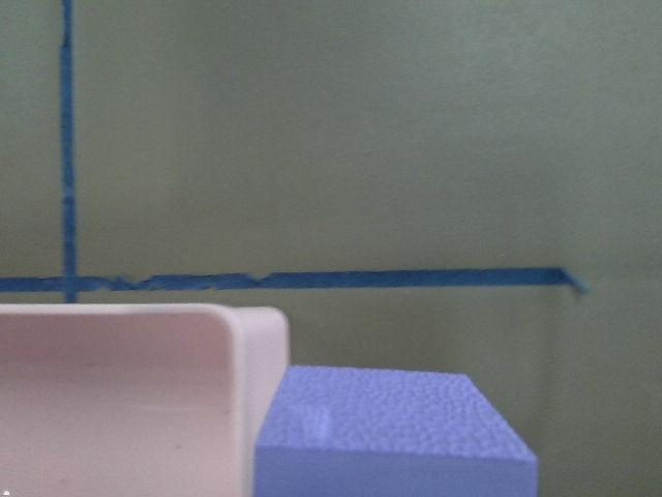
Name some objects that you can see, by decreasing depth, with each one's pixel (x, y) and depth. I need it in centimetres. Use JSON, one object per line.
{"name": "blue tape strip", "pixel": [66, 49], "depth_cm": 32.9}
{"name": "pink plastic bin", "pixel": [109, 400], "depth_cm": 30.9}
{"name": "blue tape strip", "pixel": [507, 276], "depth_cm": 27.1}
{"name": "blue foam block", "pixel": [329, 432], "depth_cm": 10.3}

